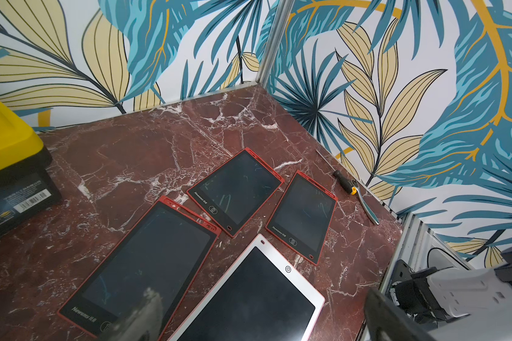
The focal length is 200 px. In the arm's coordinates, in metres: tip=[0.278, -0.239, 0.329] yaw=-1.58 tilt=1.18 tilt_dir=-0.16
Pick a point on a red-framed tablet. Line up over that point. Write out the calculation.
Red-framed tablet: at (237, 188)
Going straight down, the gripper lands at: (194, 340)
Gap right in the picture ≈ 0.045 m
Gap up in the picture ≈ 0.287 m
Picture right, in the arm's axes = (cos(yaw), sin(yaw)) = (cos(-1.58), sin(-1.58)) = (-0.009, -1.000)
Picture up, in the arm's axes = (-sin(yaw), cos(yaw)) = (1.000, -0.009)
Move = gap right · picture right + gap up · picture up = 0.045 · (-0.009, -1.000) + 0.287 · (1.000, -0.009) = (0.287, -0.048) m
Goal = tip + move = (0.278, -0.239) + (0.287, -0.048) = (0.565, -0.287) m
Distance to move = √(0.287² + (-0.048)²) = 0.291 m
Lined up before the move (within 0.02 m)? 0.291 ≥ 0.02, so no
